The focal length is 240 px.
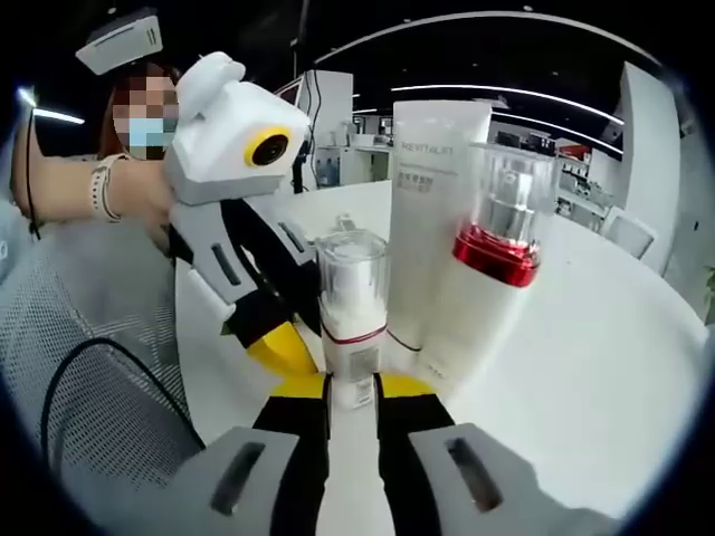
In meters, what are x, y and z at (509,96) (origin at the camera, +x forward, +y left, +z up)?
(3.082, -3.220, 3.556)

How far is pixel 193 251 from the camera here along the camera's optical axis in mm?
99

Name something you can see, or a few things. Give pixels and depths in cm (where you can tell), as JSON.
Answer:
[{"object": "red-banded bottle", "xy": [492, 256], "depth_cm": 7.8}, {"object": "mesh chair", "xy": [78, 369]}, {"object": "tall white Revitalift tube", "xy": [430, 213], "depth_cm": 11.3}]

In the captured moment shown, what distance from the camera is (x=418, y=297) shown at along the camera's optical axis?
0.134m

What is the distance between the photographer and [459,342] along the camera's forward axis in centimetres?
10.1

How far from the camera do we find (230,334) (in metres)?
0.198

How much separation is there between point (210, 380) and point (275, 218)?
0.144 m

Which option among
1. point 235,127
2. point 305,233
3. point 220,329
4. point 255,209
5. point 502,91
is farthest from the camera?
point 502,91

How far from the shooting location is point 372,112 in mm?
4740

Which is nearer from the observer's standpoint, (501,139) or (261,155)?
(261,155)

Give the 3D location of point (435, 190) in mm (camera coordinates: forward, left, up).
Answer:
(107, -40, 38)

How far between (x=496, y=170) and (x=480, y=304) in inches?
2.21

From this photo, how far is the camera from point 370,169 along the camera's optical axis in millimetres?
3611

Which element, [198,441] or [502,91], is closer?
[198,441]

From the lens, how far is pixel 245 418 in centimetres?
13.0

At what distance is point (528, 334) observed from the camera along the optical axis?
193 mm

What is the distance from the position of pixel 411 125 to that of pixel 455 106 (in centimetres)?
2.7

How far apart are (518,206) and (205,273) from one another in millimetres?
141
